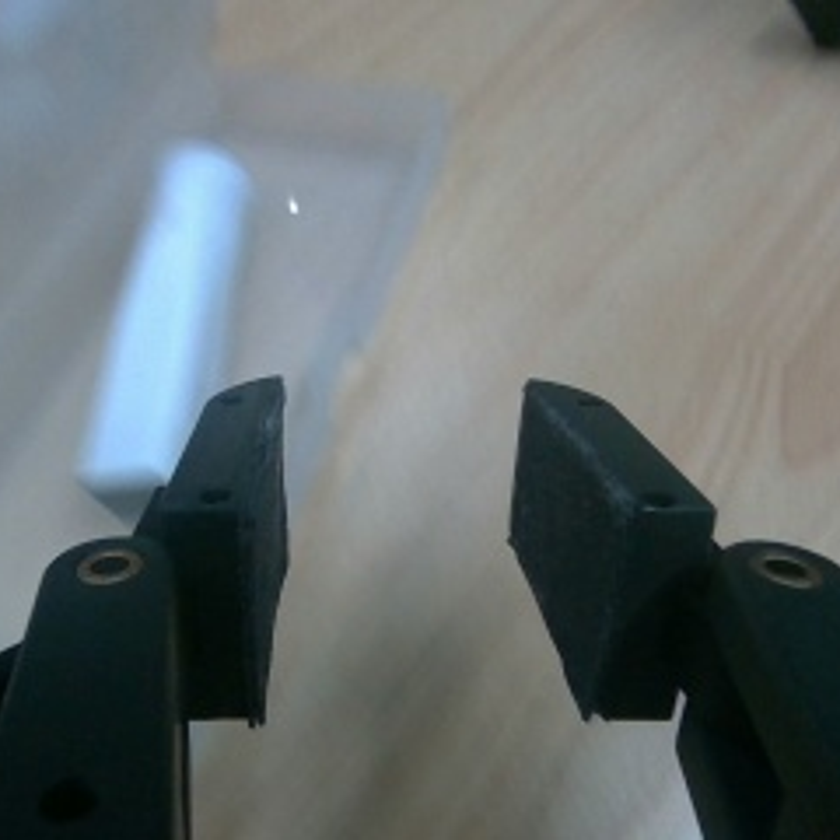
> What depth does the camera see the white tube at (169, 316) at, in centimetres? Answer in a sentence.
The distance from the camera to the white tube at (169, 316) is 17.2 cm.
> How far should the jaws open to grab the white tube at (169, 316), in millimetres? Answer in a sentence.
The white tube at (169, 316) measures 24 mm across.
